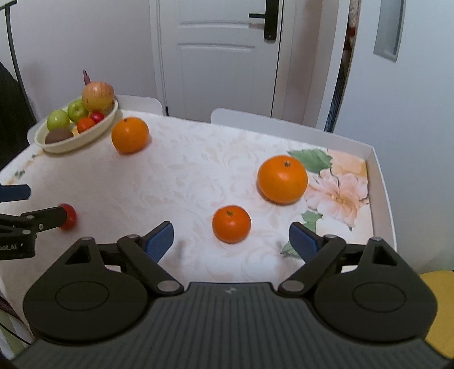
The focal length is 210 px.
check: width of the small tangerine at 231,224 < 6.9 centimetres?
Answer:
Yes
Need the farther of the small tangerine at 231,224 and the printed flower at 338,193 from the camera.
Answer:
The printed flower
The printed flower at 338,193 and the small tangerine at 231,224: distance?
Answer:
Approximately 6.2 inches
